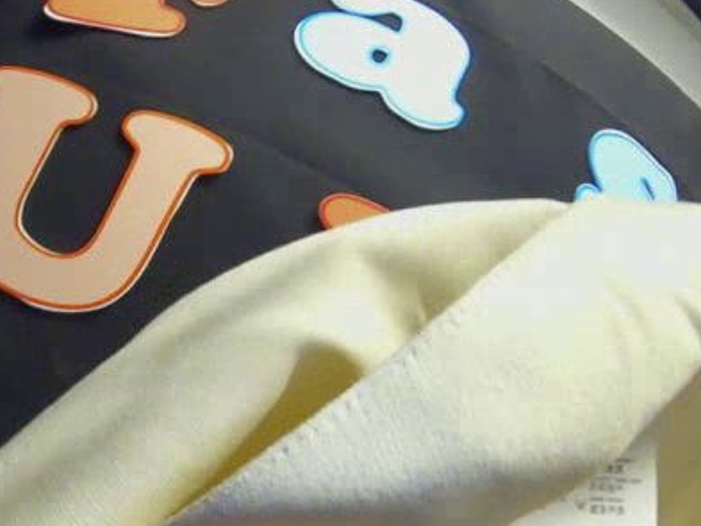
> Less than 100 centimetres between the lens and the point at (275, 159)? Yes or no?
Yes.
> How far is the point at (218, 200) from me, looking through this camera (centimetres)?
Roughly 61.1 centimetres.
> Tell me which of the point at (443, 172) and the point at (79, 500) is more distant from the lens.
The point at (443, 172) is the farther one.
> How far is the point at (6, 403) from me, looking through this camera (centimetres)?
Roughly 54.4 centimetres from the viewpoint.
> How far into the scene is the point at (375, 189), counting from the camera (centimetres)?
I'd estimate 66.0 centimetres.
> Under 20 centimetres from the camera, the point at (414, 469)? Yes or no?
Yes.
